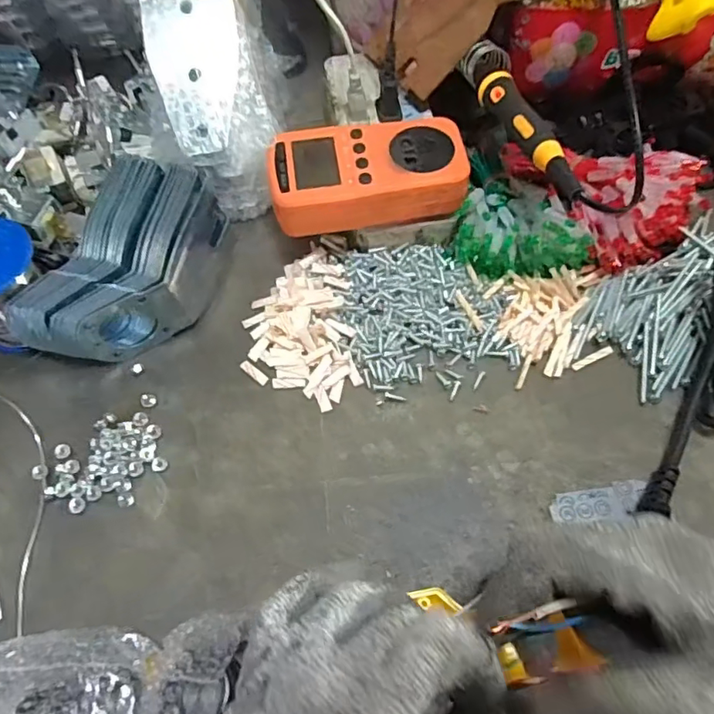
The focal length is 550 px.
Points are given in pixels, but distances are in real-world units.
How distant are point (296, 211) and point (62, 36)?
1.092 ft

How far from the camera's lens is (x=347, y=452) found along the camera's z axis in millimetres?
335

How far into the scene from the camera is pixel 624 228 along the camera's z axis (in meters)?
0.367

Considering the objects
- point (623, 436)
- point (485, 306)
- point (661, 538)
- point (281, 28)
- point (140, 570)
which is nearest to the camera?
point (661, 538)

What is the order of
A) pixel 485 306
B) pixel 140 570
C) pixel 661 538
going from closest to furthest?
1. pixel 661 538
2. pixel 140 570
3. pixel 485 306

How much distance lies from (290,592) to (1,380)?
26.7cm

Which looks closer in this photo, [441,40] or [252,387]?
[252,387]

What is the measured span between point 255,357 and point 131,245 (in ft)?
0.332

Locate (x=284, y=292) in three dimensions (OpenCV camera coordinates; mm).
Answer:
(-49, -44, 375)

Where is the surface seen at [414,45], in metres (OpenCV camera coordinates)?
(0.043, -0.235, 0.422)

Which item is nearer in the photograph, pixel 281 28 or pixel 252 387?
pixel 252 387

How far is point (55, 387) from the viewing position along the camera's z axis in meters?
0.358

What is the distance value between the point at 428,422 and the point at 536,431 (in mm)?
67

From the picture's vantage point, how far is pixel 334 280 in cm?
37.9

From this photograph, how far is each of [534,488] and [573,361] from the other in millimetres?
91

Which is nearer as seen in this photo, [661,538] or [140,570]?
[661,538]

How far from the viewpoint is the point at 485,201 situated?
1.216 ft

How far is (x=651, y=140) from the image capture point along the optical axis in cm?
42.7

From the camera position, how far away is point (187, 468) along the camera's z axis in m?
0.332

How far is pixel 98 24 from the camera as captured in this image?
492mm

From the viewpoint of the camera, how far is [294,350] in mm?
363

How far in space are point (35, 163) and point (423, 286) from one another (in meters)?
0.286

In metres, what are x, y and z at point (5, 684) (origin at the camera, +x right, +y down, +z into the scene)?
(-0.147, 0.137, 0.228)
